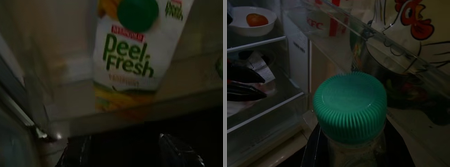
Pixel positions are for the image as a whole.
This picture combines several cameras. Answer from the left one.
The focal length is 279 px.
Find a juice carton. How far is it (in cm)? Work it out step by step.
Location: (141, 28)
Edge pixels: (97, 26), (175, 47)
Size in pixels = sqrt((175 - 97)^2 + (47 - 26)^2) = 81 px
Physical size: about 6.9 cm
Distance = focal length * physical size / size in pixels = 279 * 6.9 / 81 = 23.8 cm
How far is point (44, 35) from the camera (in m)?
0.328
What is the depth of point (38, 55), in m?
0.359
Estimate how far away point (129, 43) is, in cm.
24.2
